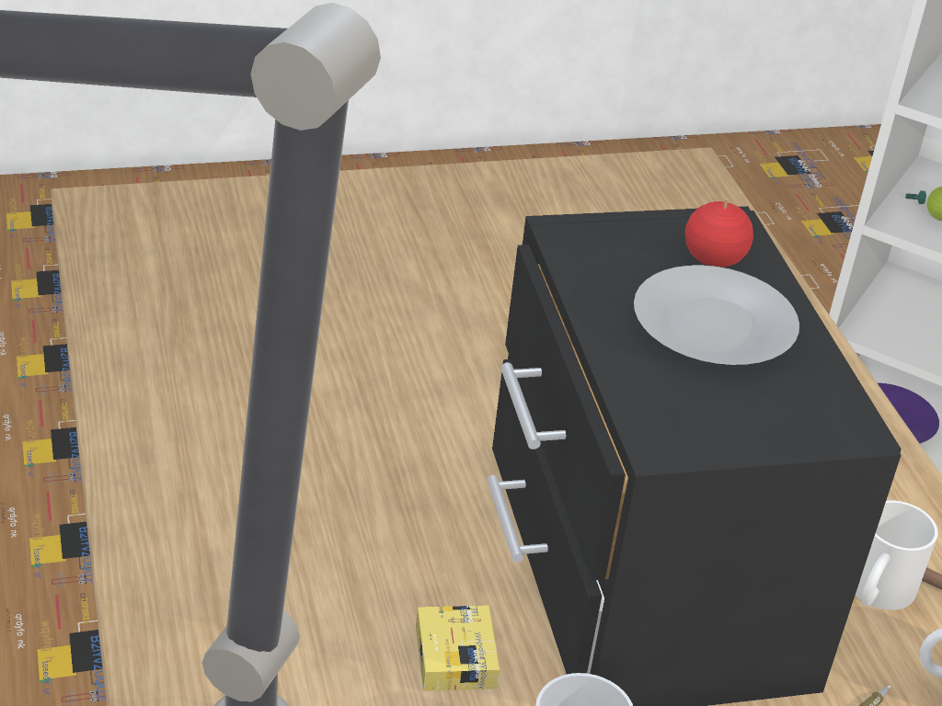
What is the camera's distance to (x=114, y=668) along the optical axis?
146.8 cm

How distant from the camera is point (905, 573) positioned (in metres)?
1.579

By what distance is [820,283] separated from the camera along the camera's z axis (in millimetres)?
3569

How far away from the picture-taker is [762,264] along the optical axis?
5.062 feet

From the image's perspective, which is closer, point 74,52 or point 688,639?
point 74,52

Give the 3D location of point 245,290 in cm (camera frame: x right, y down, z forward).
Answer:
(-26.7, -7.3, 193.4)

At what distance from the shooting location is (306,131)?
0.998 metres

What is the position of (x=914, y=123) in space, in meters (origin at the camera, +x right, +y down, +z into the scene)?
(0.783, -0.405, 2.891)

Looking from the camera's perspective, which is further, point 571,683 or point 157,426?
point 157,426

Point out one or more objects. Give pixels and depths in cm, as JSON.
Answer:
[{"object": "plate", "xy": [717, 314], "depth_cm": 146.5}, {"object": "box", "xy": [456, 648], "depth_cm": 148.6}]

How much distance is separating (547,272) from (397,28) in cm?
225.2

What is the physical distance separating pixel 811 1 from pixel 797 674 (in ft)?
8.827

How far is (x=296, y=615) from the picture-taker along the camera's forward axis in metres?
1.537

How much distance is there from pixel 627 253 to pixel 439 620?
1.261 feet

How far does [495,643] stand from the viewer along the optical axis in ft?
4.906

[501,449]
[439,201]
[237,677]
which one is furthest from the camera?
[439,201]

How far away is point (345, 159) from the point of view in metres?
3.806

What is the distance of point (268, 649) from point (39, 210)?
2410 millimetres
